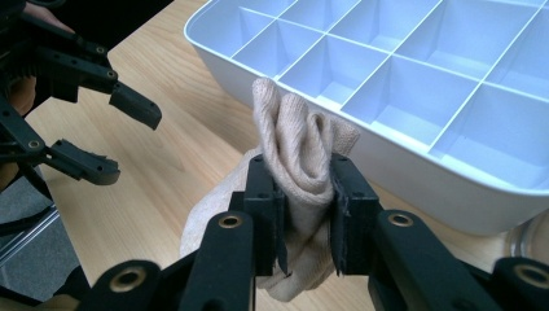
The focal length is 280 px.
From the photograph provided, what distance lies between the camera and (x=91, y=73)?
0.204 m

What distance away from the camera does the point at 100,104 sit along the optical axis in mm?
391

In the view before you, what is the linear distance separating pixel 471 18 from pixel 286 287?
0.835ft

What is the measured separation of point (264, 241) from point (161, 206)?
0.731ft

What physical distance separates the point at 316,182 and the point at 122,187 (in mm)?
274

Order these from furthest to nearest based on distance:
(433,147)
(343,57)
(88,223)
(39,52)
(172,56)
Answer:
(172,56) → (88,223) → (343,57) → (39,52) → (433,147)

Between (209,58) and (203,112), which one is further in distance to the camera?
(203,112)

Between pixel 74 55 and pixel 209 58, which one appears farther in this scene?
pixel 209 58

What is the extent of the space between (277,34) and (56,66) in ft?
0.622

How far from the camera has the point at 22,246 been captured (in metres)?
1.056

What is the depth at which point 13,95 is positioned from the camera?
20.5 cm

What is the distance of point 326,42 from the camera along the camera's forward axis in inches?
9.64

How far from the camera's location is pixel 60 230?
41.26 inches

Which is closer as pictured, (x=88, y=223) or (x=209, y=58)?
(x=209, y=58)

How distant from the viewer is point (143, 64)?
1.361ft

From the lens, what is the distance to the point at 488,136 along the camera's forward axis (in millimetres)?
196

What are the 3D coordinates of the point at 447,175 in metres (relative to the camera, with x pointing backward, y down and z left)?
(-0.134, 0.010, -0.083)

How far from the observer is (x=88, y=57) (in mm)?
211

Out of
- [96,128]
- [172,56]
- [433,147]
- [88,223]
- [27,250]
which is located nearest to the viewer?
[433,147]

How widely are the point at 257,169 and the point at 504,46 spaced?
0.815 feet

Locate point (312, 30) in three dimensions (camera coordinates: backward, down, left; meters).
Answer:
(-0.248, -0.110, -0.034)

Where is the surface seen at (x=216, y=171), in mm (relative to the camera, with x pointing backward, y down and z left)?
(-269, 16, 55)

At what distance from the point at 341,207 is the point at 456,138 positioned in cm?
17.8
